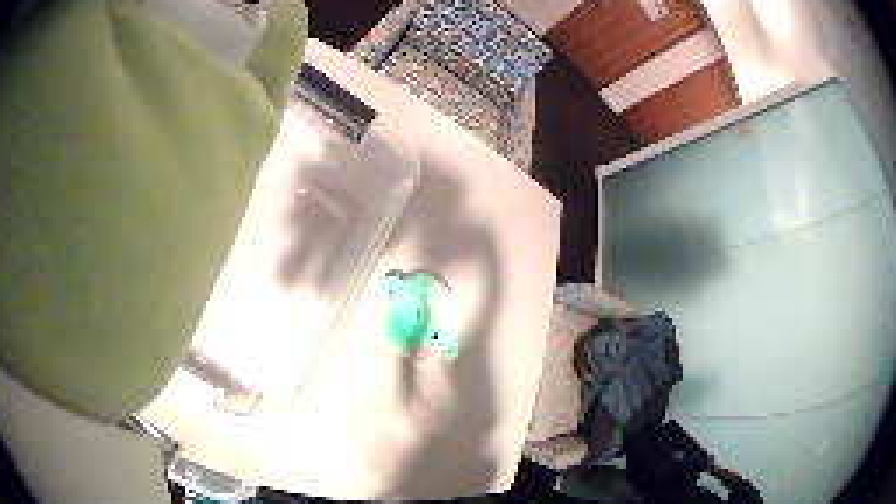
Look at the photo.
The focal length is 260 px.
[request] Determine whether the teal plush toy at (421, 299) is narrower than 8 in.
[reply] Yes.
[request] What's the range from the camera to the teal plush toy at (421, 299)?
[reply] About 38.5 cm.
